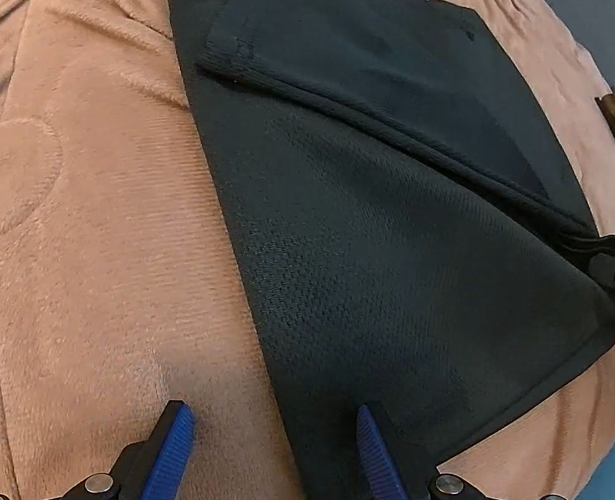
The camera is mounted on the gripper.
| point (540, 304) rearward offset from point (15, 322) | 0.074 m. |
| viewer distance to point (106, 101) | 0.131 m. |
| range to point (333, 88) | 0.162 m. |
